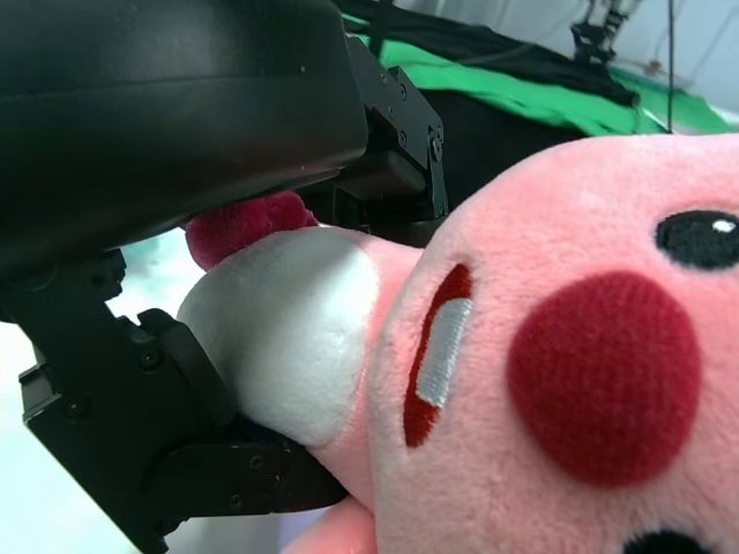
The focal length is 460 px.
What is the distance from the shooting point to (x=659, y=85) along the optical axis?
1.143m

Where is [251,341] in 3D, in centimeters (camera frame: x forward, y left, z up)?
(9.6, 2.6, -1.3)

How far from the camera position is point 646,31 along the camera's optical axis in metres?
1.431

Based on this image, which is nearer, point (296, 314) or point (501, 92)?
point (296, 314)

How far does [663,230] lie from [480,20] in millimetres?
1826

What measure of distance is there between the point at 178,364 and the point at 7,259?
32 mm

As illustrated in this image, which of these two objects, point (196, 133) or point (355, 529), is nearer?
point (196, 133)

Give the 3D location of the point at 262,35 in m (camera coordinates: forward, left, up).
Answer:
(0.068, 0.017, 0.036)

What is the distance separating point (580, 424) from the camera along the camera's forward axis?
6.0 cm

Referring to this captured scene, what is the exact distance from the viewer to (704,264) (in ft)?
0.198

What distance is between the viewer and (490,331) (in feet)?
0.227

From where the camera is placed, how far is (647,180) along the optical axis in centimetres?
6.8

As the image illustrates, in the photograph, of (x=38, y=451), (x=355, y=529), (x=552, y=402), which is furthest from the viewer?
(x=38, y=451)

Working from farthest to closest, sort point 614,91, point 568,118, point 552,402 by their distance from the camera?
point 614,91 → point 568,118 → point 552,402

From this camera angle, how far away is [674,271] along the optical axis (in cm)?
6.1

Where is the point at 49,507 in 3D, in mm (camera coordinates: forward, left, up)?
(205, 148, -104)

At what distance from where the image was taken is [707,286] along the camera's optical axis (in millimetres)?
59

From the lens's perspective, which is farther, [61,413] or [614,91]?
[614,91]

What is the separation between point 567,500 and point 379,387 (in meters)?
0.034

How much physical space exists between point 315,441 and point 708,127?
1.101 meters

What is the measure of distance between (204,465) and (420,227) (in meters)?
0.086

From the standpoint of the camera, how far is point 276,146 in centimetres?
7.1

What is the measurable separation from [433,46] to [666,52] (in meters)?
1.090
